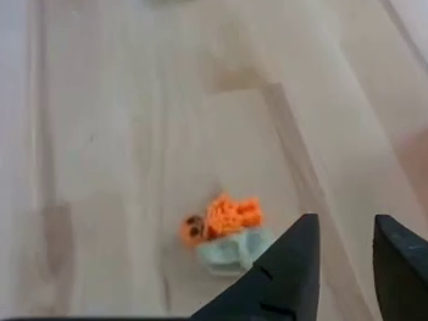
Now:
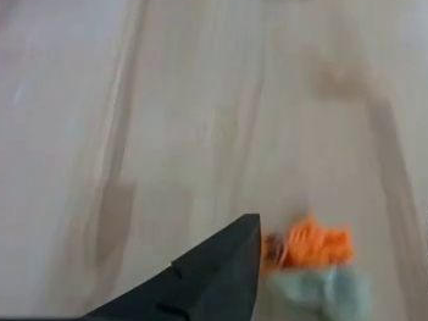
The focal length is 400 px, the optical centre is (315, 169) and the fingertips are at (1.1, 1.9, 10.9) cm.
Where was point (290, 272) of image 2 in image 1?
[211, 242]
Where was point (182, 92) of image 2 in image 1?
[95, 111]
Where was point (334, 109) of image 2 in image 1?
[233, 98]
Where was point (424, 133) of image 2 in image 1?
[315, 103]
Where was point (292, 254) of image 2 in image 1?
[213, 228]
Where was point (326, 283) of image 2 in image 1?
[240, 244]
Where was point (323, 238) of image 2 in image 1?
[236, 210]
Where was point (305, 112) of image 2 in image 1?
[208, 107]
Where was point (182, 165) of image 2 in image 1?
[109, 175]
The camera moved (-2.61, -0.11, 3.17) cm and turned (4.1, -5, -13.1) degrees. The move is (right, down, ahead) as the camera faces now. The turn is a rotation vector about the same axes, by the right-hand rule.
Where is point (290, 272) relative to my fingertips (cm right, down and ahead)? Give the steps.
In image 1: (211, 242)
Lens distortion: small
With the camera's turn undone = (211, 242) rotated by (-4.1, 5, 13.1) degrees = (229, 248)
Shift in x = 229 - 290 = -61 px
Pixels from centre = 229 - 315 = -86 px
Depth = (focal length * move right - pixels from centre * move ahead) / shift = (400 * (-2.61) - (-86) * 3.17) / (-61) = (-1044 - (-272.62)) / (-61) = -771.38 / (-61) = 12.6 cm
Right of the camera = (x - centre x) * depth / focal length = (290 - 315) * 12.6 / 400 = -0.8 cm
Down from the camera = (y - centre y) * depth / focal length = (272 - 169) * 12.6 / 400 = 3.2 cm
Offset = (right, down, depth) - fingertips = (-0.8, 3.2, 12.6) - (1.1, 1.9, 10.9) = (-1.9, 1.3, 1.7) cm
Between the fingers? no
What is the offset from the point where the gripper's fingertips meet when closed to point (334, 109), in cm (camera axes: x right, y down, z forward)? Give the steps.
In image 1: (233, 98)
Lens distortion: small
With the camera's turn undone = (233, 98) rotated by (-4.1, 5, 13.1) degrees = (284, 115)
Shift in x = 284 - 334 = -50 px
Pixels from centre = 284 - 315 = -31 px
Depth = (focal length * move right - pixels from centre * move ahead) / shift = (400 * (-2.61) - (-31) * 3.17) / (-50) = (-1044 - (-98.27)) / (-50) = -945.73 / (-50) = 18.9 cm
Right of the camera = (x - centre x) * depth / focal length = (334 - 315) * 18.9 / 400 = 0.9 cm
Down from the camera = (y - centre y) * depth / focal length = (109 - 169) * 18.9 / 400 = -2.8 cm
Offset = (right, down, depth) - fingertips = (0.9, -2.8, 18.9) - (1.1, 1.9, 10.9) = (-0.2, -4.7, 8.0) cm
Between the fingers? no
